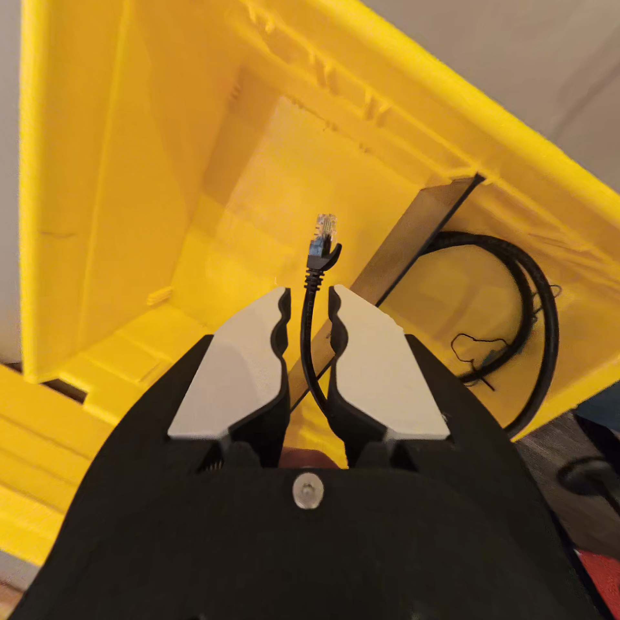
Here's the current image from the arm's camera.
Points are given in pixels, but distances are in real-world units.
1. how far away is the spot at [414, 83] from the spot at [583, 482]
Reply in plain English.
Between the spot at [583, 482] and the spot at [414, 83], the distance is 1.746 metres.
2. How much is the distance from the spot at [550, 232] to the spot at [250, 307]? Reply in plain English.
The Euclidean distance from the spot at [550, 232] to the spot at [250, 307] measures 0.128 metres.
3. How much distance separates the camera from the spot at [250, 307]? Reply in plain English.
The photo places the spot at [250, 307] at a depth of 0.108 metres.
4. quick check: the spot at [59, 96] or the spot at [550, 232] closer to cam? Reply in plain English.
Of the spot at [59, 96] and the spot at [550, 232], nearest the camera position is the spot at [59, 96].
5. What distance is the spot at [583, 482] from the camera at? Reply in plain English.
The photo places the spot at [583, 482] at a depth of 1.116 metres.
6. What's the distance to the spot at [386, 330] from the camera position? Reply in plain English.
The spot at [386, 330] is at a depth of 0.095 metres.
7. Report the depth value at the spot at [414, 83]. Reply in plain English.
Along the camera's viewing axis, the spot at [414, 83] is 0.072 metres out.
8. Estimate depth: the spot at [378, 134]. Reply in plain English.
Judging by eye, the spot at [378, 134] is 0.123 metres from the camera.
